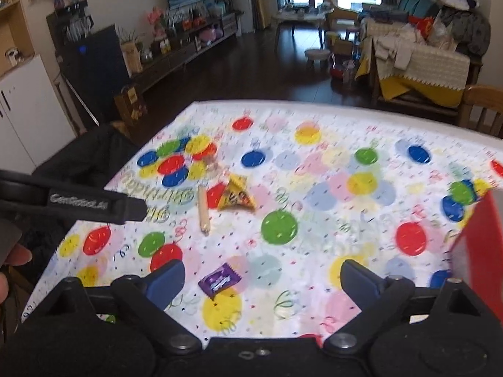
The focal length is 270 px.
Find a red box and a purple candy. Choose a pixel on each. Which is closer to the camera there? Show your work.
Red box: at (489, 253), depth ~ 17.9 cm
Purple candy: at (218, 280), depth ~ 29.1 cm
Comparison: 17.9 < 29.1
Answer: red box
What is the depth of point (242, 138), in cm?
47.5
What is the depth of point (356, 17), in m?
3.411
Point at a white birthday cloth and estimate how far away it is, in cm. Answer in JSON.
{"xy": [306, 177], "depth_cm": 39.2}
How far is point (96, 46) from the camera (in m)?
1.604
